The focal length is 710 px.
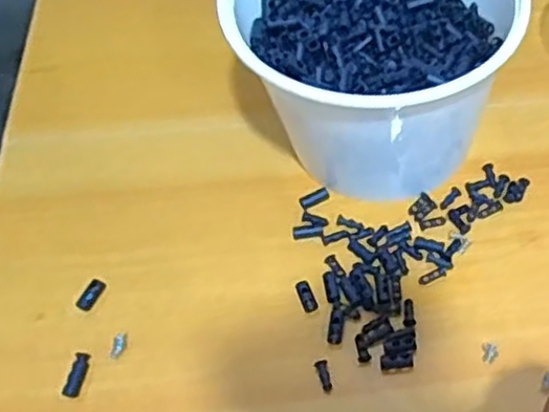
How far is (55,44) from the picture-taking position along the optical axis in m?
0.567

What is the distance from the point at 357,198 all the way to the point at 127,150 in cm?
15.7

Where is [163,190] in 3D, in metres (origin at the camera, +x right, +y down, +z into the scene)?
(-0.065, -0.009, 0.485)

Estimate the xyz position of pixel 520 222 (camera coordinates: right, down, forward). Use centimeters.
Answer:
(15.4, 1.0, 42.5)

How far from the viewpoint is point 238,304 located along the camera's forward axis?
425 mm

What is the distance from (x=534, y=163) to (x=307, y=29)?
16.7cm

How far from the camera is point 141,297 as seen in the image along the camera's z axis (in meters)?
0.440

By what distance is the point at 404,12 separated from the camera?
0.453 metres

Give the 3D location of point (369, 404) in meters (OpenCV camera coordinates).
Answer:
(0.051, 0.106, 0.373)

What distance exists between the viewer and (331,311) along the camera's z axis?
40.8 cm

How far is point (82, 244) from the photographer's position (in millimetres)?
468

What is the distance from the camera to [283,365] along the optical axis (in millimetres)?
396

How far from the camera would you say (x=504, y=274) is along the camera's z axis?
406 millimetres

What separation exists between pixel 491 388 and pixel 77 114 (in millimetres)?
330

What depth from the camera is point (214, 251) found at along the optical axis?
45.1 cm
